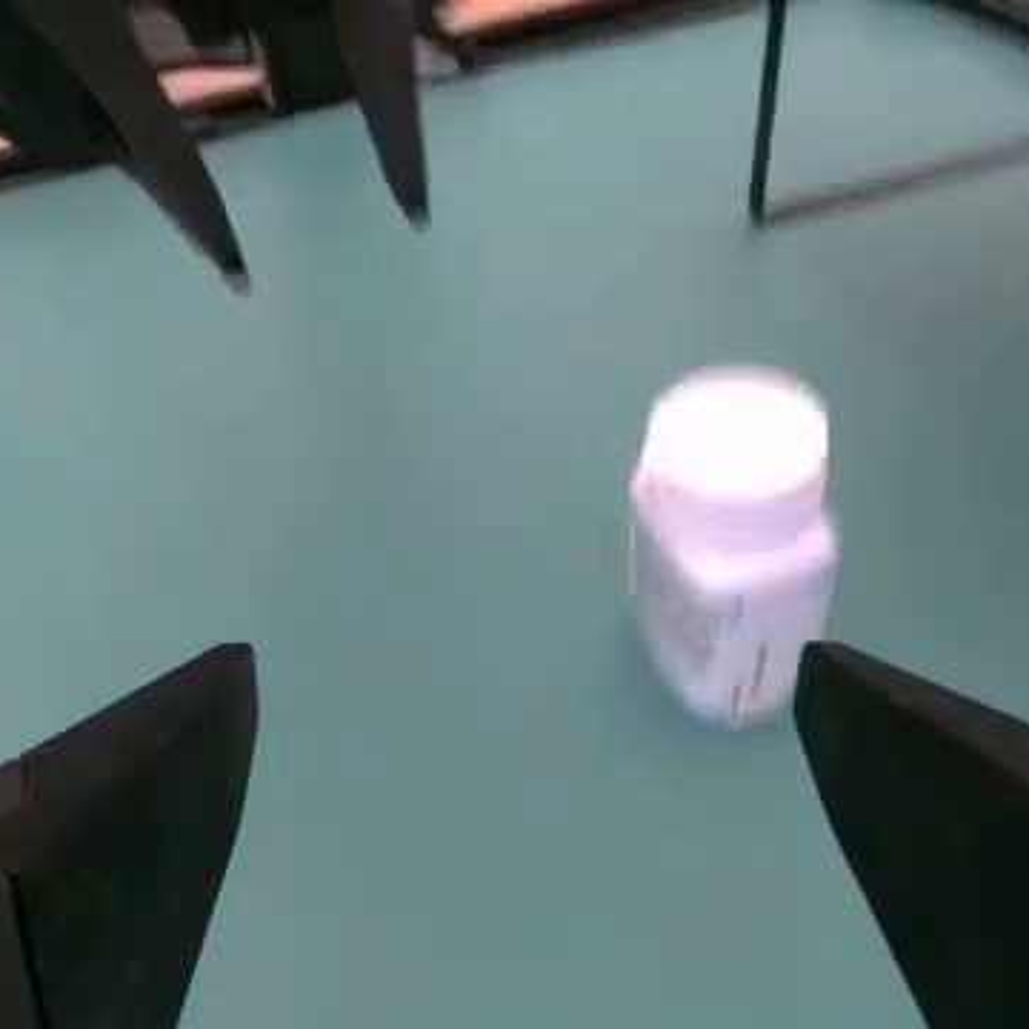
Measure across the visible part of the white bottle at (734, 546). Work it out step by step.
True span ~ 9.3 cm
Opposite edges: (734, 367), (734, 727)
Span in the image = 727 - 367 = 360 px
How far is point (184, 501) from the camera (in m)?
0.339
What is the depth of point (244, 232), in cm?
47.0
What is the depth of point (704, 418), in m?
0.207
